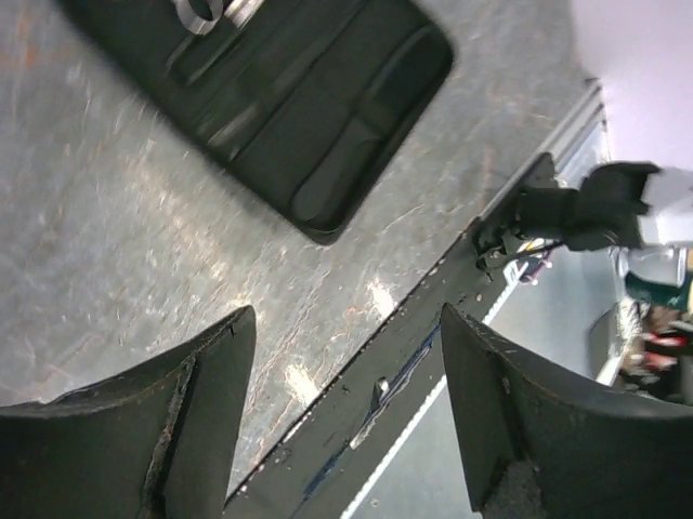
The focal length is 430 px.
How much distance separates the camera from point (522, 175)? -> About 0.541 metres.
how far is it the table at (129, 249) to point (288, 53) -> About 0.170 metres.
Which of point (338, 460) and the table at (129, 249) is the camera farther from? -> Point (338, 460).
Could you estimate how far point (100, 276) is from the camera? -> About 0.242 metres.
